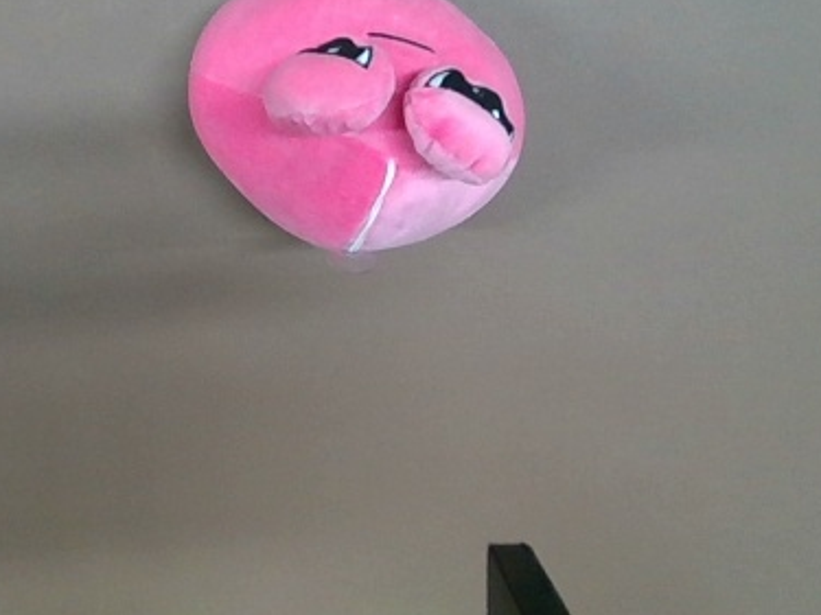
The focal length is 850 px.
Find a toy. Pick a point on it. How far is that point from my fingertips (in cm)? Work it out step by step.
Where the fingertips would meet: pixel (238, 561), depth: about 16.4 cm
Toy: pixel (355, 106), depth: about 35.2 cm
Forward = object depth - fingertip depth = 35.2 - 16.4 = 18.8 cm
Right of the fingertips: about 3.6 cm
Down from the fingertips: about -12.1 cm
Distance = sqrt(forward^2 + right^2 + down^2) = sqrt(18.8^2 + 3.6^2 + (-12.1)^2) = 22.6 cm
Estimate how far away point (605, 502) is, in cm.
61.9
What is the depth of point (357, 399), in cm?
60.3
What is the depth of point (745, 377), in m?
0.587
